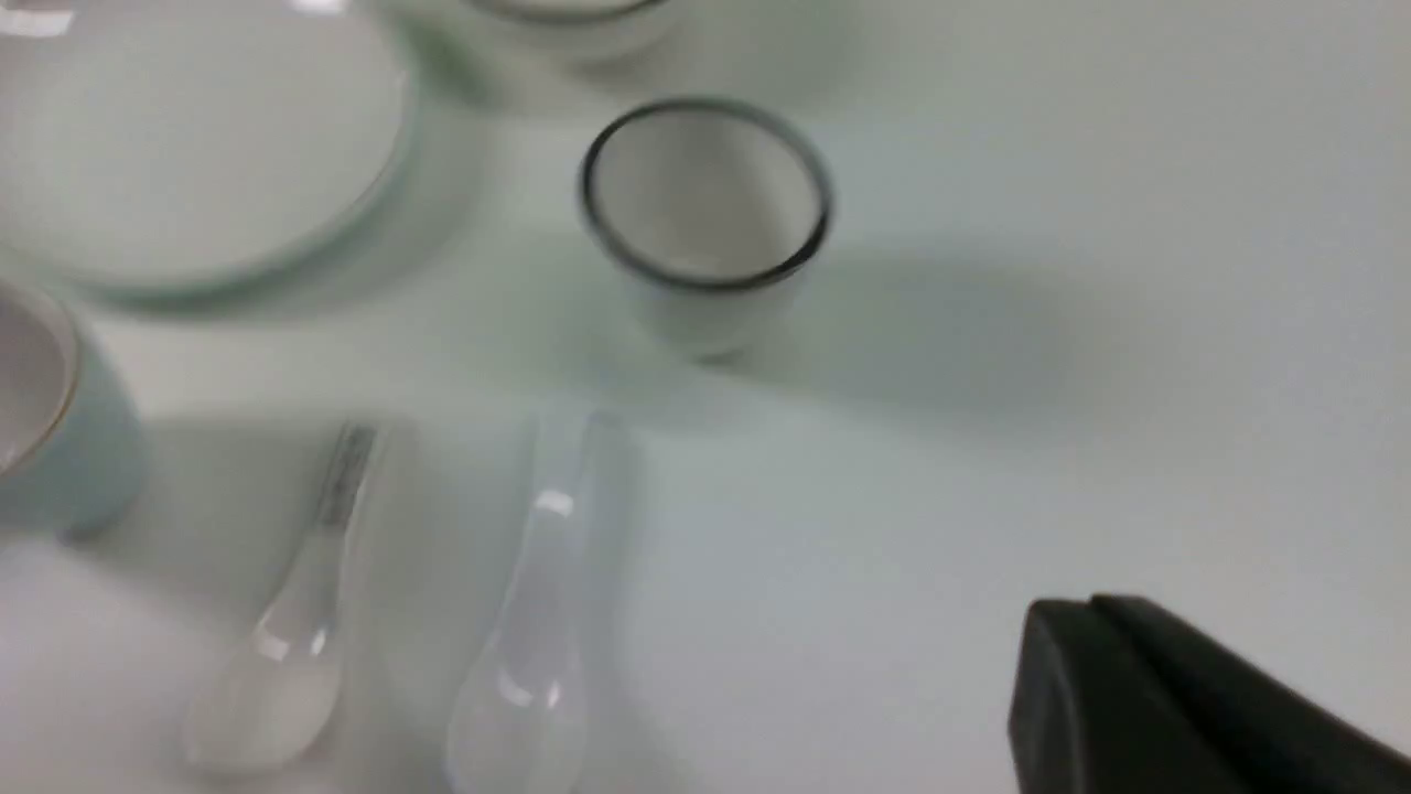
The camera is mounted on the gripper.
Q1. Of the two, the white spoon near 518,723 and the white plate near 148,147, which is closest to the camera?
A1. Going with the white spoon.

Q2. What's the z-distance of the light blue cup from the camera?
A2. Around 27.5 cm.

